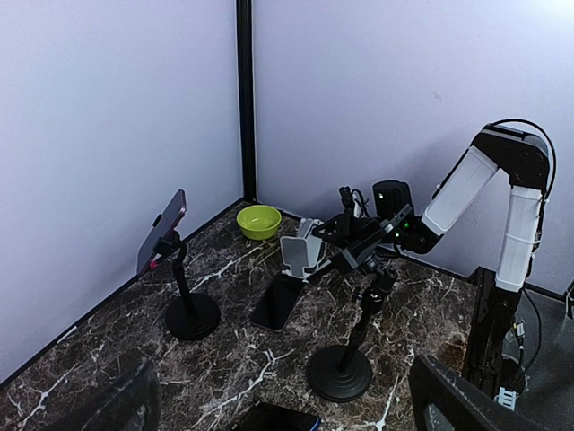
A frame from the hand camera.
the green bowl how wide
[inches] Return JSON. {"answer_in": 4.3}
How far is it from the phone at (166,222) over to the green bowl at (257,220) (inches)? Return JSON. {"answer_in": 15.5}
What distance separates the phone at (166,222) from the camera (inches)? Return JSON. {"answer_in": 17.7}
